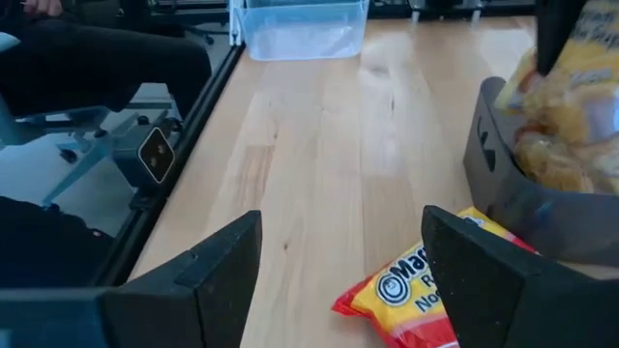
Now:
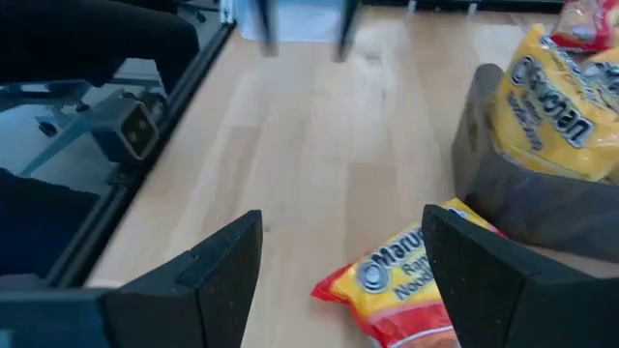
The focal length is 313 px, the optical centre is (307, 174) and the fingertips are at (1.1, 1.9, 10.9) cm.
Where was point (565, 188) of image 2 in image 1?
[585, 200]
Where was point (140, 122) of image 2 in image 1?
[159, 147]
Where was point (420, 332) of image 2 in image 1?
[445, 344]
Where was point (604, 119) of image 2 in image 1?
out of view
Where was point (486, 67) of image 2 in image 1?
[491, 80]
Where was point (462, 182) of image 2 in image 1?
[479, 191]
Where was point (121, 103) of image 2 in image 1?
[139, 130]
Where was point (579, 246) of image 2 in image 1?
[605, 259]
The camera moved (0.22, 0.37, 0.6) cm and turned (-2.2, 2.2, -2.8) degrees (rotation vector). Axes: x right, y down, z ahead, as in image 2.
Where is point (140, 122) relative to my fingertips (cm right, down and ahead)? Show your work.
Match in image 1: (159, 147)
Lens distortion: small
Without the rotation = (159, 147) rotated by (2.2, -2.2, 2.8) degrees = (145, 127)
Disparity in x = 145 - 140 = 5 px, too small to triangulate
Depth by eye ≈ 28.8 cm
Right of the camera ≈ -15.5 cm
Down from the camera ≈ -4.9 cm
Offset = (right, down, depth) - fingertips = (-15.5, -4.9, 28.8) - (1.1, 1.9, 10.9) = (-16.6, -6.8, 17.9) cm
Between the fingers? no
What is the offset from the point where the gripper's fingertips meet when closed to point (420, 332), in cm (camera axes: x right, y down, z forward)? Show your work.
Match in image 1: (445, 344)
Lens distortion: small
Without the rotation = (445, 344) rotated by (2.2, -2.2, 2.8) degrees = (420, 332)
Disparity in x = 420 - 420 = 0 px, too small to triangulate
Depth by eye ≈ 17.7 cm
Right of the camera = (x - centre x) · depth / focal length = (420 - 307) · 17.7 / 313 = 6.4 cm
Down from the camera = (y - centre y) · depth / focal length = (332 - 174) · 17.7 / 313 = 8.9 cm
Offset = (right, down, depth) - fingertips = (6.4, 8.9, 17.7) - (1.1, 1.9, 10.9) = (5.3, 7.0, 6.8) cm
Between the fingers? no
